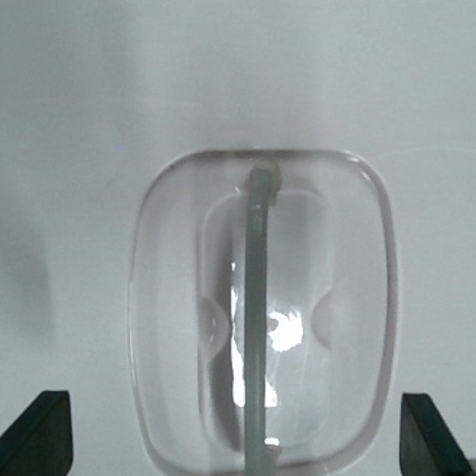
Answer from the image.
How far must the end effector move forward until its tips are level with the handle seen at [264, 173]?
0.036 meters

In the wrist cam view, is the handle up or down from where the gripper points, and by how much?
up by 0.073 meters

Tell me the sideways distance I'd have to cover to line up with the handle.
right by 0.008 meters

